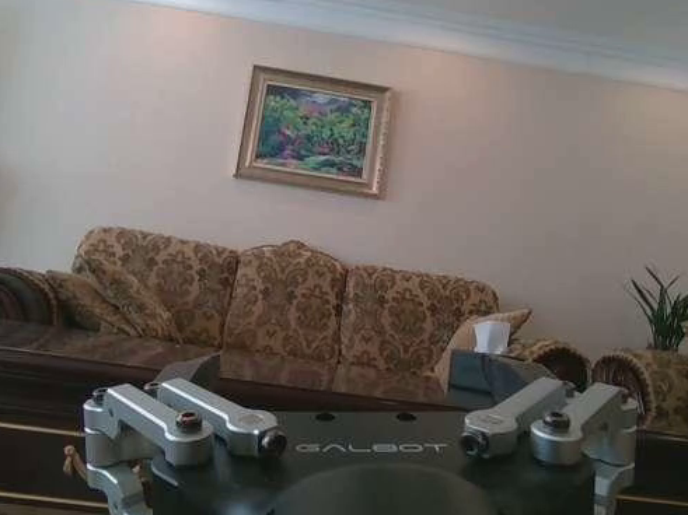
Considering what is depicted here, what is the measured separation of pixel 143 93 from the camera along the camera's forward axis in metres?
2.85

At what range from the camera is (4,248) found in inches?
104.63

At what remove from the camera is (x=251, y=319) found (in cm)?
245.3

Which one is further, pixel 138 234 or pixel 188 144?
pixel 188 144

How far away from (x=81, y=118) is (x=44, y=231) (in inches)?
24.58

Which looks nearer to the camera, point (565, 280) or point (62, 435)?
point (62, 435)

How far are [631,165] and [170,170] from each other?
2.54 meters

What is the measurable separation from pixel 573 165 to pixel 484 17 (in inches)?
38.53

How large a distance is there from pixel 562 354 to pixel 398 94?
170.5 cm

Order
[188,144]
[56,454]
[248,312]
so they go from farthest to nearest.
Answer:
[188,144] → [248,312] → [56,454]

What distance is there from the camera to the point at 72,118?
9.132 ft

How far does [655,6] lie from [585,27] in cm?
34.9

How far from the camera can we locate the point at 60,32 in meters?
2.84

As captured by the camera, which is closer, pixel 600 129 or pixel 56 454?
pixel 56 454

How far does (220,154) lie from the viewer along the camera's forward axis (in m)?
2.85

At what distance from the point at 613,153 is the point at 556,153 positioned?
1.090ft

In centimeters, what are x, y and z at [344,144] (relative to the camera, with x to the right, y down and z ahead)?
(-0.1, -61.0, 293.5)

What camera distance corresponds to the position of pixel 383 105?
9.769 ft

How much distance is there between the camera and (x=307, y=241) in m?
2.85

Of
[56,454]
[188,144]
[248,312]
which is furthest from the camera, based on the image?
[188,144]

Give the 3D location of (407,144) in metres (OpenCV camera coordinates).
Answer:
(0.342, -0.616, 2.977)

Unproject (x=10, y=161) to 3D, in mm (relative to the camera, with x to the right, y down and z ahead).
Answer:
(-1709, -493, 2716)

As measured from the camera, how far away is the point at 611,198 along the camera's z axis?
3.06m
